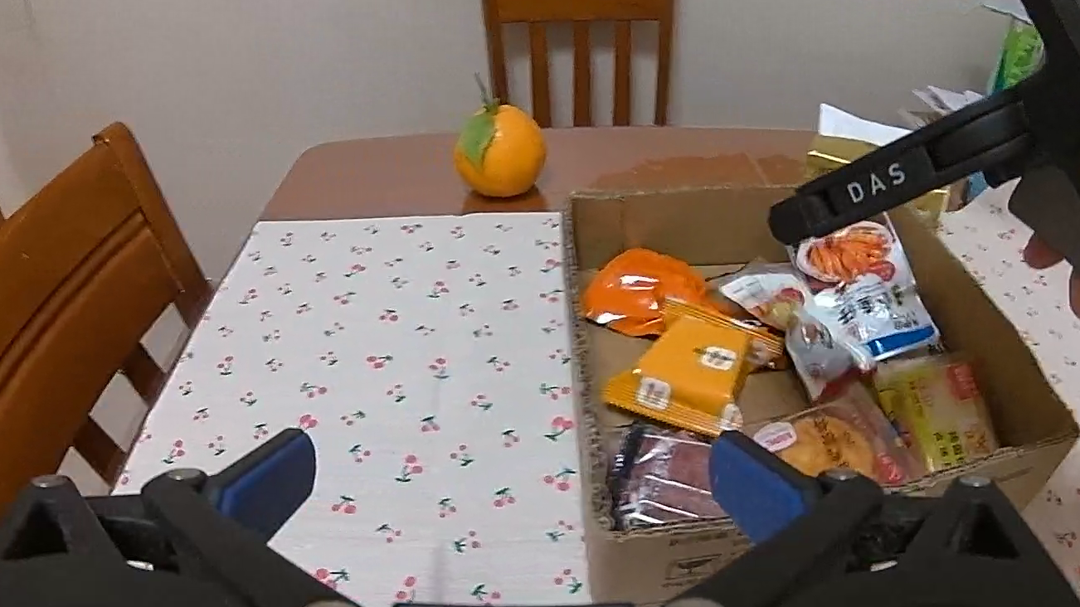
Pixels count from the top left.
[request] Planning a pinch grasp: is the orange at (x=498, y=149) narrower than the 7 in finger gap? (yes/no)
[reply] Yes
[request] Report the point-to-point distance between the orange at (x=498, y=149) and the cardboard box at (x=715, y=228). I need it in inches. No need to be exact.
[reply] 8 in
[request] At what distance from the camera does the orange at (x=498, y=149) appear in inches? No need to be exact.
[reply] 20 in
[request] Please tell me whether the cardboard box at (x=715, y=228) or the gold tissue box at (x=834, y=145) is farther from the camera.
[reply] The gold tissue box
